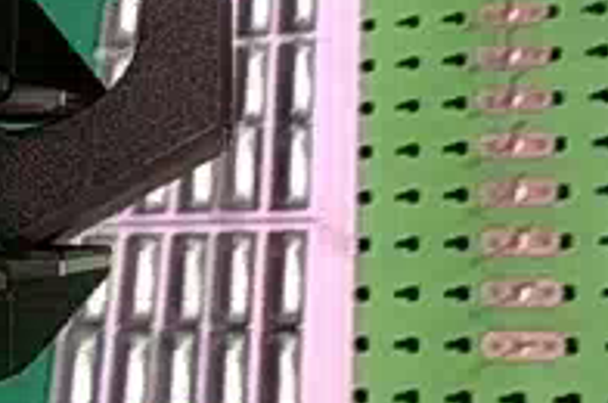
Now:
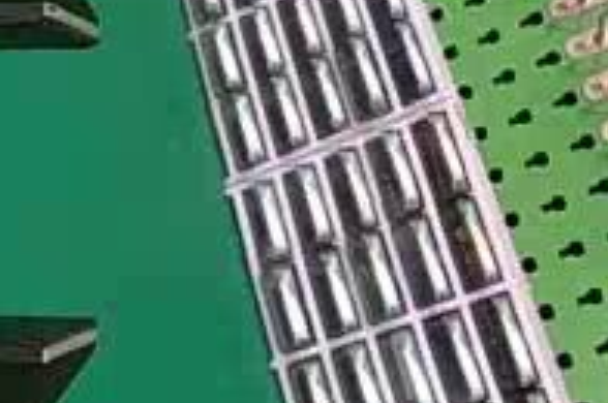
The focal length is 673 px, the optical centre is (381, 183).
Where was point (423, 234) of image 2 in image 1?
[236, 351]
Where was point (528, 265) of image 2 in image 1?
[359, 396]
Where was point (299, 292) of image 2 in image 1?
[96, 364]
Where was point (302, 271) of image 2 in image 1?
[108, 342]
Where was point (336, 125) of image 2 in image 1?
[196, 205]
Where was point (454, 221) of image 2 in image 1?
[273, 348]
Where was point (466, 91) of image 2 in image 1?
[366, 196]
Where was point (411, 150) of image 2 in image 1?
[259, 259]
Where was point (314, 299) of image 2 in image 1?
[109, 375]
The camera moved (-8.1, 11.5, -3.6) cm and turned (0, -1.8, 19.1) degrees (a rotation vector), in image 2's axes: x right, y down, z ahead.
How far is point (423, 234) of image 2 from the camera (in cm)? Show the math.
Match in image 1: (236, 351)
Lens distortion: small
Without the rotation = (236, 351) rotated by (0, 1.8, -19.1) degrees = (320, 385)
Parallax in y = 385 − 234 = 151 px
Pixels from centre = 385 − 183 = 202 px
Depth = (focal length × move down − pixels from centre × move ahead) ÷ parallax = (673 × 11.5 − 202 × (-3.6)) ÷ 151 = (7739.5 − (-727.2)) ÷ 151 = 8466.7 ÷ 151 = 56.1 cm
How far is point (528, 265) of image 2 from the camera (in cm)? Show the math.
Match in image 1: (359, 396)
Lens distortion: small
Without the rotation = (359, 396) rotated by (0, 1.8, -19.1) degrees = (451, 388)
Parallax in y = 388 − 265 = 123 px
Pixels from centre = 388 − 183 = 205 px
Depth = (focal length × move down − pixels from centre × move ahead) ÷ parallax = (673 × 11.5 − 205 × (-3.6)) ÷ 123 = (7739.5 − (-738)) ÷ 123 = 8477.5 ÷ 123 = 68.9 cm
